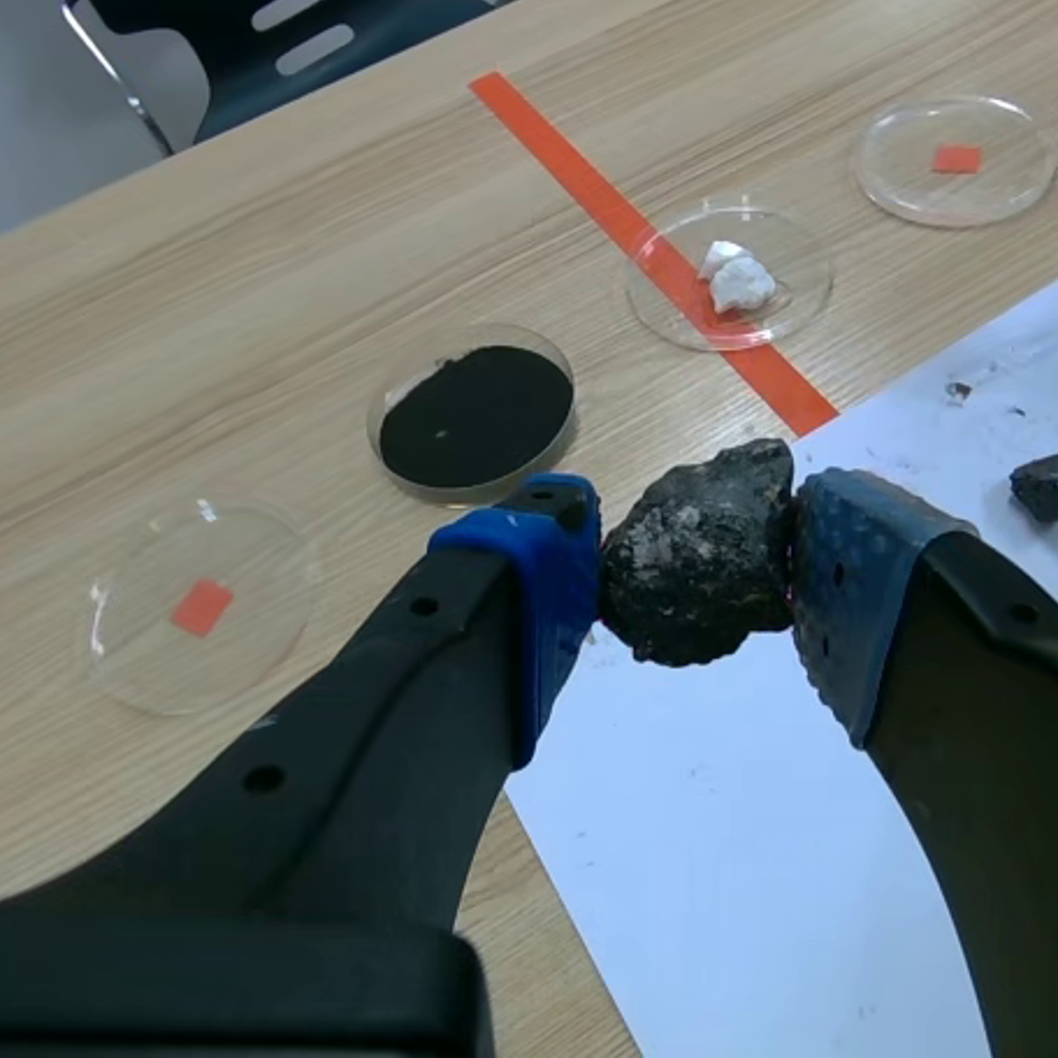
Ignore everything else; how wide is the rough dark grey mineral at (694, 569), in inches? 1.0 inches
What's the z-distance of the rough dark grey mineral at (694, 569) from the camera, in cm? 12.9 centimetres
